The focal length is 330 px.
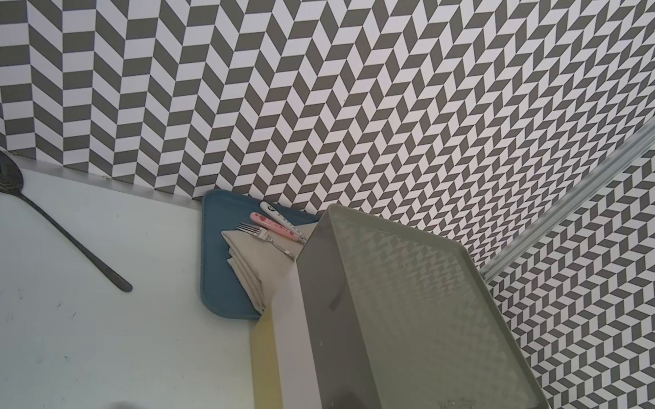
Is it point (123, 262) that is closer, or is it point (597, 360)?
point (123, 262)

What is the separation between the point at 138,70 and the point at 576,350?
92.6cm

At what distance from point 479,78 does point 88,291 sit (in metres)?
0.569

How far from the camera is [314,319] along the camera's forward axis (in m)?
0.279

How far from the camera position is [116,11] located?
37.7 centimetres

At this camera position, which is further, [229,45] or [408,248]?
[229,45]

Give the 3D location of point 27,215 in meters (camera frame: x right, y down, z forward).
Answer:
(-0.315, 0.015, 0.383)

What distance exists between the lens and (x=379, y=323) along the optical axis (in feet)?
0.812

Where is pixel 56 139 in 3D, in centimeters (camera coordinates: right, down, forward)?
(-31.8, -6.6, 44.0)

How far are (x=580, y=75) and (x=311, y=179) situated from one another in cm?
47.6

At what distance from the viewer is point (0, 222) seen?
0.366 m

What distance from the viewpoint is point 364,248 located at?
11.47 inches

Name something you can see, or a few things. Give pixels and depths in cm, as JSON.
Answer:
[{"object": "dark blue tray", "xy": [222, 270], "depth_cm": 44.6}, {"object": "black spoon", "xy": [5, 174], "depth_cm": 38.1}]

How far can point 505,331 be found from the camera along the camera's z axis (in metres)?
0.321

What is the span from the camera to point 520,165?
65.7 cm

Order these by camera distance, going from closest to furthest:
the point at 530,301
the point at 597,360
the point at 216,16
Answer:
the point at 216,16 < the point at 597,360 < the point at 530,301

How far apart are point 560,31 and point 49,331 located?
0.713 meters

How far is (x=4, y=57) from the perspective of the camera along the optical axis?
1.255 feet
